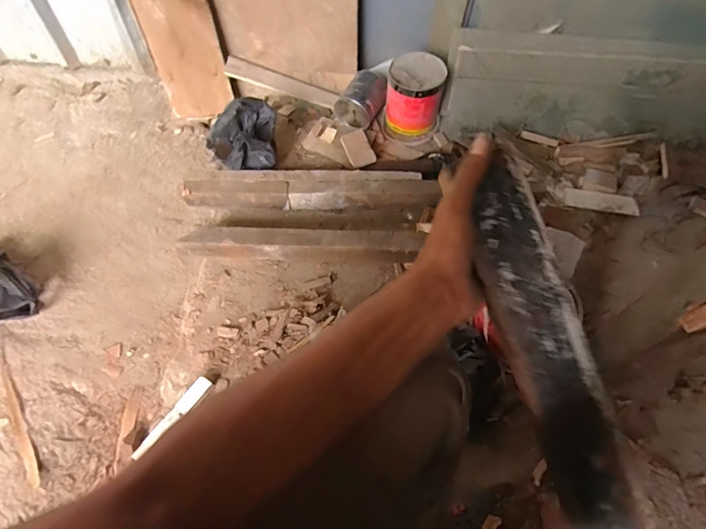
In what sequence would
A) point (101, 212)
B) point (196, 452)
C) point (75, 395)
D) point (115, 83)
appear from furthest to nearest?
point (115, 83), point (101, 212), point (75, 395), point (196, 452)

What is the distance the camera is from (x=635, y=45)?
108.4 centimetres

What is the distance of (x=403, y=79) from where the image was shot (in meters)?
1.038

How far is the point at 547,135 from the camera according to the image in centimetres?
113.7

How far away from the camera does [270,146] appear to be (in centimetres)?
95.3

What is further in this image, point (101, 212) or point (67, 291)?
point (101, 212)

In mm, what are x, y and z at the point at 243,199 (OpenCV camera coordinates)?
(-260, -153, 977)

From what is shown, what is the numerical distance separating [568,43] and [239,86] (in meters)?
0.916

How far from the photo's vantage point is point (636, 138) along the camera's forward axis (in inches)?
44.42

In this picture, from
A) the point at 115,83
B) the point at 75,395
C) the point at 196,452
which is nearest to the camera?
the point at 196,452

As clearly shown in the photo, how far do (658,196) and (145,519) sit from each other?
49.14 inches

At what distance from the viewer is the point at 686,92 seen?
1111 millimetres

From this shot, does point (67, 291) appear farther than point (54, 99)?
No

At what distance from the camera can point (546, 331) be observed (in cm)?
33.3

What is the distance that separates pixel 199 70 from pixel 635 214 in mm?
1198

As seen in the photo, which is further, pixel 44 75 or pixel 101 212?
pixel 44 75

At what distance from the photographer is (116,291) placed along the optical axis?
946 mm

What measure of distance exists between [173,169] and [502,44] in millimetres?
951

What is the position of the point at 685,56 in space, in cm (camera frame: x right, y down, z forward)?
(87.4, -54.7, 108.2)

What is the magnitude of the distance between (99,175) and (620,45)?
144.4 cm

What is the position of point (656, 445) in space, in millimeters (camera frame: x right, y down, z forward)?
(548, 327, 742)

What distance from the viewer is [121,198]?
106.5 cm

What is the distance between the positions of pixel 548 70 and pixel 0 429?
4.861ft
